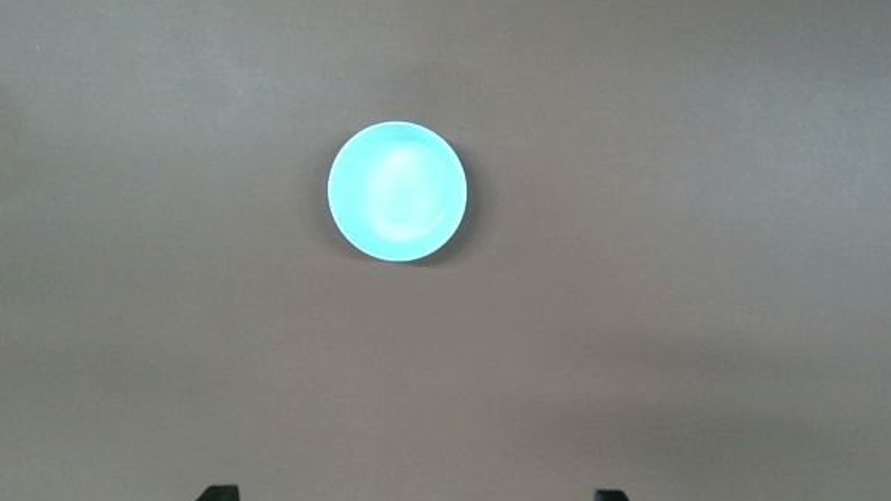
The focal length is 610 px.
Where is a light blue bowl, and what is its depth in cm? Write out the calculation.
Location: (398, 178)
Endpoints: (397, 122), (397, 261)
Size in the image = 261 - 122 = 139 px
Real size ≈ 12.2 cm
Depth = focal length · real size / size in the image = 610 · 12.2 / 139 = 53.5 cm
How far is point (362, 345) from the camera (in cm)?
59.0
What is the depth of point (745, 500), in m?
0.609
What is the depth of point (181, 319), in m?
0.588
